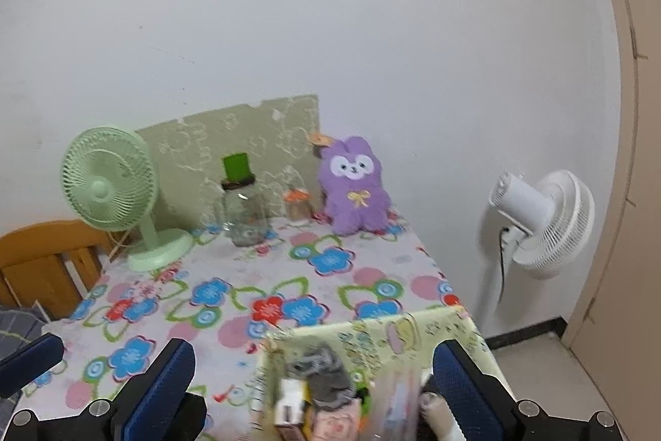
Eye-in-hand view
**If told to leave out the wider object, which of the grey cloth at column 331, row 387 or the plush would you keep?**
the grey cloth

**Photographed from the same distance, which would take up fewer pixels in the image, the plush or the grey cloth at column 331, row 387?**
the grey cloth

